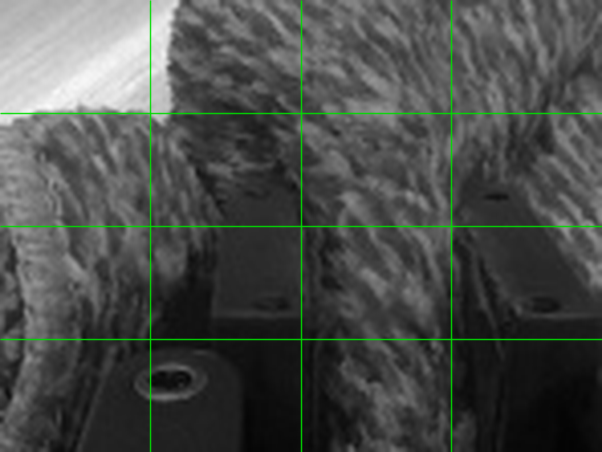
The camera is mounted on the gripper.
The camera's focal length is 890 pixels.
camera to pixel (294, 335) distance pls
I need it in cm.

7.6

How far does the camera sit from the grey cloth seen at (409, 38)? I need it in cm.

9.6

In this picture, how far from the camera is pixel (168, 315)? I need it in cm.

9.4

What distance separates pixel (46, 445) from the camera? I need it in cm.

8.6

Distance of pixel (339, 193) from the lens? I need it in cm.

9.0

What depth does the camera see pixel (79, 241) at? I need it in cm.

9.0

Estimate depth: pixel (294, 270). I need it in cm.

8.2

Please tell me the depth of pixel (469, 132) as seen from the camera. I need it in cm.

9.7

